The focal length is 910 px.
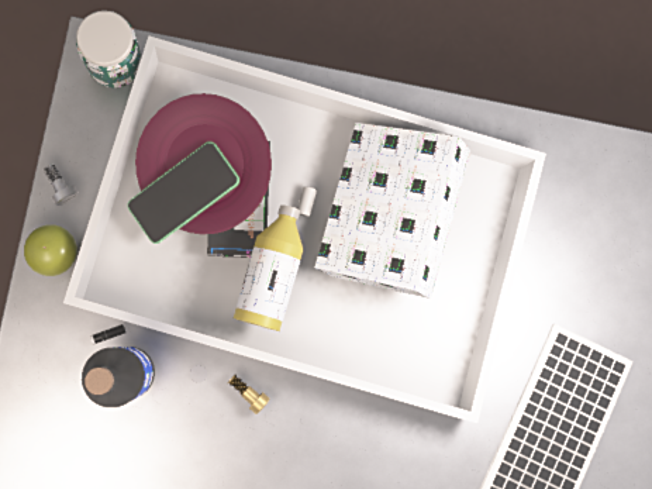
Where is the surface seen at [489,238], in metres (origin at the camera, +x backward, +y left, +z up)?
(-1.385, -0.247, 0.009)

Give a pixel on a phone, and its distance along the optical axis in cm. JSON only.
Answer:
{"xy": [183, 192], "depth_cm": 129.4}

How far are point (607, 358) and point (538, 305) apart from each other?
0.413ft

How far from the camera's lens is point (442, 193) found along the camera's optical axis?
4.096ft

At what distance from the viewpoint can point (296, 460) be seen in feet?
4.338

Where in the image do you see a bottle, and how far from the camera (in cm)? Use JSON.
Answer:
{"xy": [117, 375], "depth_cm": 106.7}

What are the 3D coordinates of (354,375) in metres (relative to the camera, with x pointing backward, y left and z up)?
(-1.341, -0.041, -0.193)

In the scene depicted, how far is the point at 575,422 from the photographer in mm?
1356

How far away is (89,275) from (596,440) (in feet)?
2.567

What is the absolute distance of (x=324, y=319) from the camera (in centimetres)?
134.6

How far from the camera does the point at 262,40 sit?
2.183 metres

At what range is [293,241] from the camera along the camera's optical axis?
126.2cm

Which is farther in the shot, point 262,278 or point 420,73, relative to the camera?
point 420,73

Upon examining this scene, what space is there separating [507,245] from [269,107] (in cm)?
41.0

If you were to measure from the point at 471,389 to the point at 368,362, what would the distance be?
0.501 feet

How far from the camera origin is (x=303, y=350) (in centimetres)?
133.8

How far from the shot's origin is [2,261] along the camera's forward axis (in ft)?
6.767

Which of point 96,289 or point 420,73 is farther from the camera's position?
point 420,73

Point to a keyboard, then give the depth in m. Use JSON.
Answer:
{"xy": [533, 481], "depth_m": 1.337}

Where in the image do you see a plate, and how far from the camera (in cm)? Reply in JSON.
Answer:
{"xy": [196, 130], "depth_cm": 130.1}
